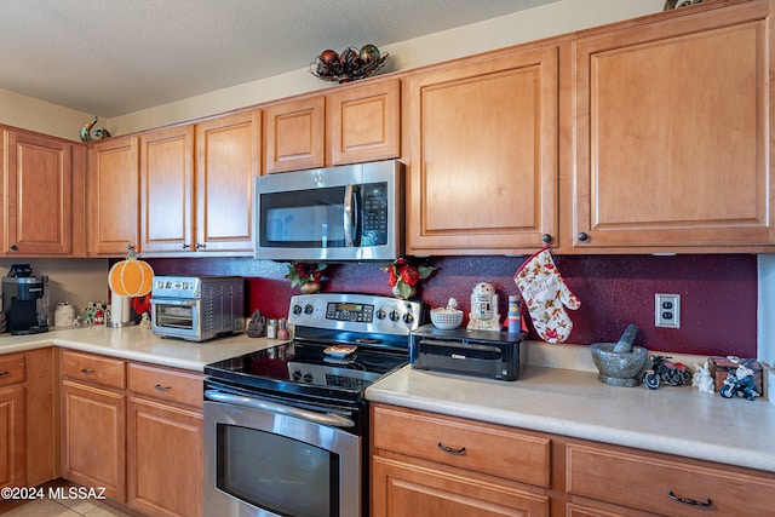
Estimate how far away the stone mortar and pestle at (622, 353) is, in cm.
140.1
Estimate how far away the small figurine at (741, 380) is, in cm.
128.2
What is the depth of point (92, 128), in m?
2.723
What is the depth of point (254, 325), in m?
2.295
